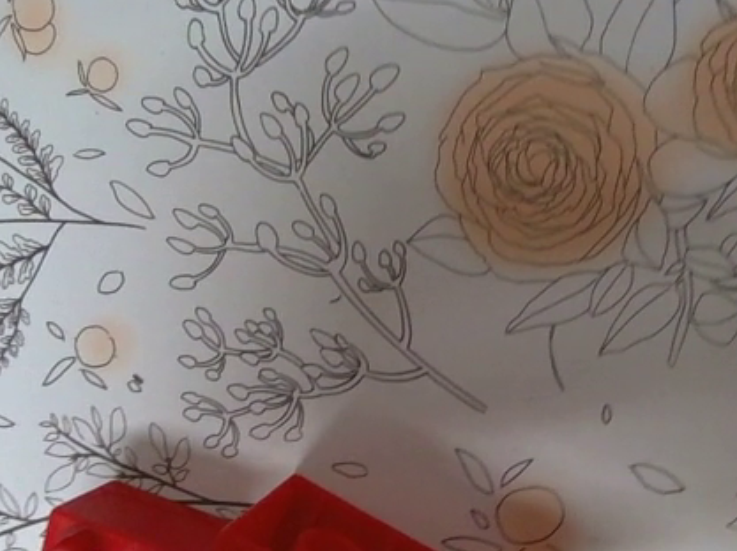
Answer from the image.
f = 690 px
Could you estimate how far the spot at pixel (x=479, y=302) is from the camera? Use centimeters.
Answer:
Approx. 12.7 cm
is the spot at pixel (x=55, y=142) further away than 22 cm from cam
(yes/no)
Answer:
No
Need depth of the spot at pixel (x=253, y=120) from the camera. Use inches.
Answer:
Approx. 5.5 in
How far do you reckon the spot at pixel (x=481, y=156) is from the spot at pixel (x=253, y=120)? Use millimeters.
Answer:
Approx. 45 mm
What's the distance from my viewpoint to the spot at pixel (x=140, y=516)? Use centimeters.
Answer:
Approx. 13.4 cm
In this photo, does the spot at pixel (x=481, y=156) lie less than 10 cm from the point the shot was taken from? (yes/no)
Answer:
No
